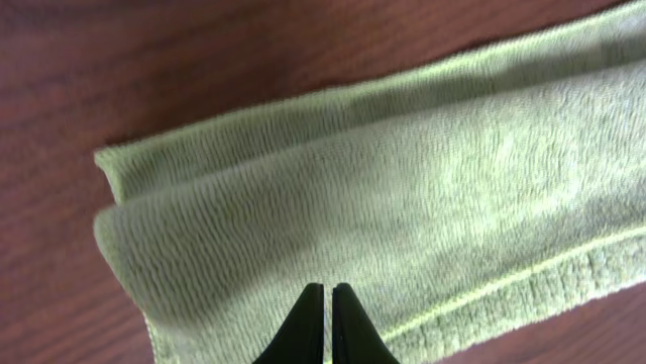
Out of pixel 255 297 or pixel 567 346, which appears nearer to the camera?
pixel 255 297

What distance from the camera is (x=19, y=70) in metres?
0.12

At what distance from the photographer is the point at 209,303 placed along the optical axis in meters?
0.11

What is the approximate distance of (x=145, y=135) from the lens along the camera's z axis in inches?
5.01

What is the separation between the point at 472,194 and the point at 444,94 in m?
0.05

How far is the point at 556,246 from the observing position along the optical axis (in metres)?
0.14

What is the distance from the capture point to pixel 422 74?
0.468 feet

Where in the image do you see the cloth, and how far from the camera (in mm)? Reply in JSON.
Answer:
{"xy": [405, 202], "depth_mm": 125}

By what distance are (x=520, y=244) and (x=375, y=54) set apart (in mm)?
102

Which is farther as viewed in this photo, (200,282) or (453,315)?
(453,315)

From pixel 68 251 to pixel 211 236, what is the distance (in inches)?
2.53

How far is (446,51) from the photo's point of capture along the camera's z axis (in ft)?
0.48

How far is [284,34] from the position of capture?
13.4 cm

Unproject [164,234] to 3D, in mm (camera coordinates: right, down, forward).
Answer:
(-51, 16, 104)

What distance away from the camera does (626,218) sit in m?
0.14

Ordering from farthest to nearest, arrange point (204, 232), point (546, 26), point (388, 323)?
point (546, 26), point (388, 323), point (204, 232)

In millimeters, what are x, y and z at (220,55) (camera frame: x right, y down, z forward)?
(-42, -51, 130)

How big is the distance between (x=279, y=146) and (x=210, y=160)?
1.07 inches
